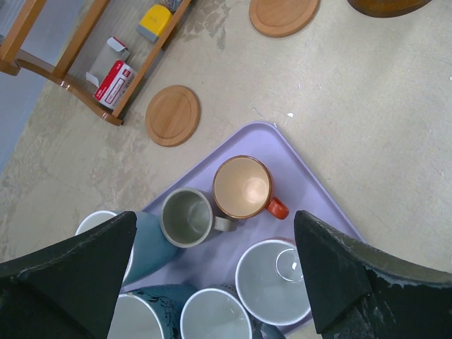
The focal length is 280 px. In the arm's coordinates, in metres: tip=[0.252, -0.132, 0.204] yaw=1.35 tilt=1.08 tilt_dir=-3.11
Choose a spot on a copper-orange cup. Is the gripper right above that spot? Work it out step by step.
Copper-orange cup: at (242, 186)
Going straight down, the gripper lands at: (278, 222)
Offset right in the image ≈ -0.046 m
Offset up in the image ≈ 0.041 m
Image right, in the arm's axes = (cos(yaw), sin(yaw)) = (cos(1.35), sin(1.35)) = (0.219, 0.976)
Image up, in the arm's axes = (-sin(yaw), cos(yaw)) = (-0.976, 0.219)
Move = offset right × image right + offset up × image up = -0.046 × (0.219, 0.976) + 0.041 × (-0.976, 0.219) = (-0.050, -0.036) m
Goal = tip + move = (0.252, -0.132) + (-0.050, -0.036) = (0.202, -0.168) m
Length of the move = √((-0.050)² + (-0.036)²) = 0.062 m
Lined up (within 0.02 m)? 0.062 ≥ 0.02, so no
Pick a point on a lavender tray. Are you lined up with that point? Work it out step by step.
Lavender tray: at (296, 152)
Going straight down, the gripper lands at: (278, 222)
Offset right in the image ≈ 0.014 m
Offset up in the image ≈ 0.081 m
Image right, in the arm's axes = (cos(yaw), sin(yaw)) = (cos(1.35), sin(1.35)) = (0.219, 0.976)
Image up, in the arm's axes = (-sin(yaw), cos(yaw)) = (-0.976, 0.219)
Move = offset right × image right + offset up × image up = 0.014 × (0.219, 0.976) + 0.081 × (-0.976, 0.219) = (-0.076, 0.031) m
Goal = tip + move = (0.252, -0.132) + (-0.076, 0.031) = (0.176, -0.101) m
Length of the move = √((-0.076)² + 0.031²) = 0.082 m
Lined up (within 0.02 m)? 0.082 ≥ 0.02, so no
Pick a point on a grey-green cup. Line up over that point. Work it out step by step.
Grey-green cup: at (185, 217)
Going straight down, the gripper lands at: (278, 222)
Offset right in the image ≈ -0.124 m
Offset up in the image ≈ 0.006 m
Image right, in the arm's axes = (cos(yaw), sin(yaw)) = (cos(1.35), sin(1.35)) = (0.219, 0.976)
Image up, in the arm's axes = (-sin(yaw), cos(yaw)) = (-0.976, 0.219)
Move = offset right × image right + offset up × image up = -0.124 × (0.219, 0.976) + 0.006 × (-0.976, 0.219) = (-0.033, -0.120) m
Goal = tip + move = (0.252, -0.132) + (-0.033, -0.120) = (0.219, -0.252) m
Length of the move = √((-0.033)² + (-0.120)²) = 0.124 m
Lined up to begin with (within 0.02 m)? 0.124 ≥ 0.02, so no
